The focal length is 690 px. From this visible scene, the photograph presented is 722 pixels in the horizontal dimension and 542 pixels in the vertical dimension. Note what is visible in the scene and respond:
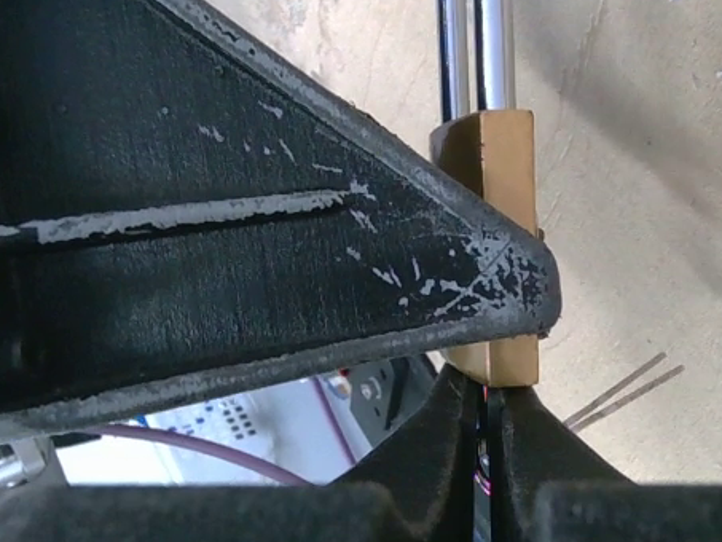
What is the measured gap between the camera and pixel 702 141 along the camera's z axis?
155mm

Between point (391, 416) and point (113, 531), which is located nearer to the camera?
point (113, 531)

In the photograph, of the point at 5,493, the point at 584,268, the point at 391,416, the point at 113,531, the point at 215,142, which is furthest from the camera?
the point at 5,493

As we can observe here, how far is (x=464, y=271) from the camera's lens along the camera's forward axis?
101 millimetres

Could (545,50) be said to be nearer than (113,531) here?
No

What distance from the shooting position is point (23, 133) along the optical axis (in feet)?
0.330

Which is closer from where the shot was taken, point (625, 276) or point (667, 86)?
point (667, 86)

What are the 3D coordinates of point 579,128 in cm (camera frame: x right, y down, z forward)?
(6.3, -4.1, 19.3)

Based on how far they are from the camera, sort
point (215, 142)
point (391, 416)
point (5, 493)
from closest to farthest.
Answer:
point (215, 142)
point (391, 416)
point (5, 493)

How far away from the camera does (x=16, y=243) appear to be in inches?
3.55

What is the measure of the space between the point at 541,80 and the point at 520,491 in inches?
6.21

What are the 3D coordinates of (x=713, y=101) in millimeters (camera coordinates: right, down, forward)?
(81, -39, 148)

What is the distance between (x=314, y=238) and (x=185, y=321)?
2.1cm

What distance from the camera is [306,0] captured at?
13.55 inches

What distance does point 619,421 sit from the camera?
0.219 m

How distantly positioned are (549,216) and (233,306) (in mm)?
144

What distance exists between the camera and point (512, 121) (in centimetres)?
10.9

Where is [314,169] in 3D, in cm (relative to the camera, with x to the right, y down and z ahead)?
(-0.6, -1.4, 10.1)

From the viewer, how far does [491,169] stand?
0.109m

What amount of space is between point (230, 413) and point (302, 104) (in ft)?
2.280

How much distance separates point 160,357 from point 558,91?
0.143 meters

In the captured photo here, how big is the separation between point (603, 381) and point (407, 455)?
0.152 meters

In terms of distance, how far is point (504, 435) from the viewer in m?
0.093
